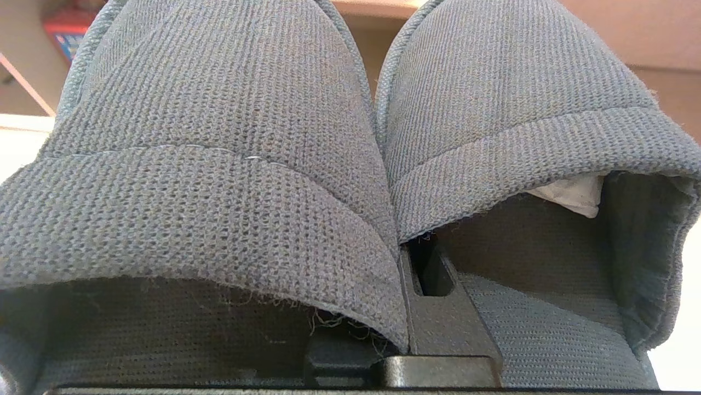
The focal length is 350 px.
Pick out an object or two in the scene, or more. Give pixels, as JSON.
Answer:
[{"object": "flat grey-blue fabric slippers", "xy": [219, 164]}]

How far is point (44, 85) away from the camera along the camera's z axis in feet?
2.366

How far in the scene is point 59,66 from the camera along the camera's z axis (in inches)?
29.43
